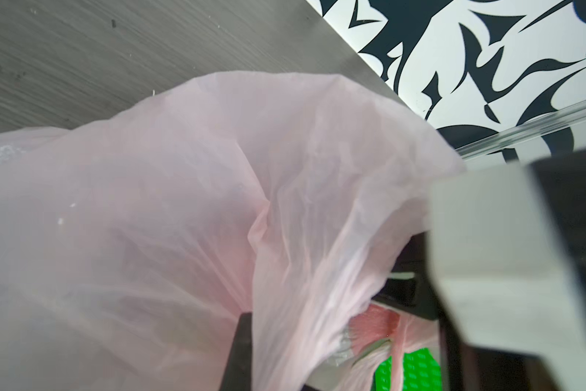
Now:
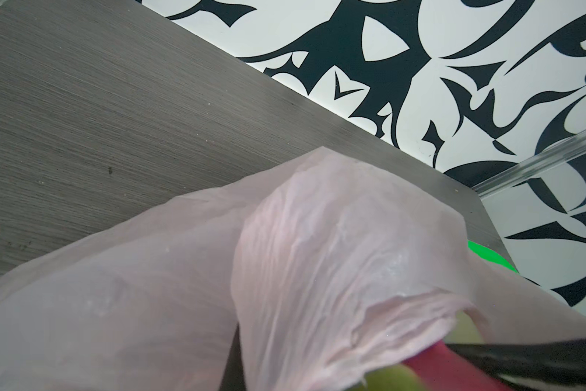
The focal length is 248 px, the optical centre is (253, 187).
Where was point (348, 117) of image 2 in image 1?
[358, 51]
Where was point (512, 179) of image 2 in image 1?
[489, 146]
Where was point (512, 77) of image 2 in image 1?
[524, 36]
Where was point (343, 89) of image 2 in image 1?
[360, 16]
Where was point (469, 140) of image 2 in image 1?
[464, 100]
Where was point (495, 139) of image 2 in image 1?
[487, 103]
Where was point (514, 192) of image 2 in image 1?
[487, 160]
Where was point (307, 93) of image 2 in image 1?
[323, 13]
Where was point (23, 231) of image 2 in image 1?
[14, 58]
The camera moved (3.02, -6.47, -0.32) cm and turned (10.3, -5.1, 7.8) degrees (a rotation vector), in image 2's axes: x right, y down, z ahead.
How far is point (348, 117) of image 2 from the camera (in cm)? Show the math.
Same point in image 1: (358, 51)
Lens distortion: small, but non-square pixels can throw off triangulation
Depth: about 63.0 cm
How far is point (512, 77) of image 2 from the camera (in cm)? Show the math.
Same point in image 1: (524, 36)
Lens distortion: small, but non-square pixels can throw off triangulation
Depth: about 53.7 cm
